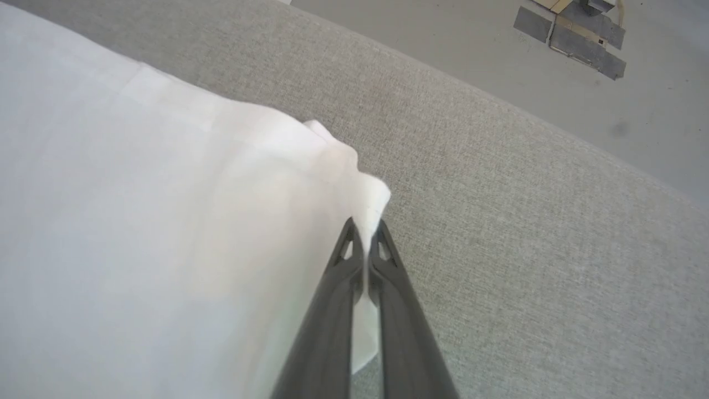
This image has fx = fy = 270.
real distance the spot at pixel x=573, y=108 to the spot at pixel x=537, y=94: 8 cm.
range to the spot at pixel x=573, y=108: 50 cm.
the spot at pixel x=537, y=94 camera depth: 50 cm.
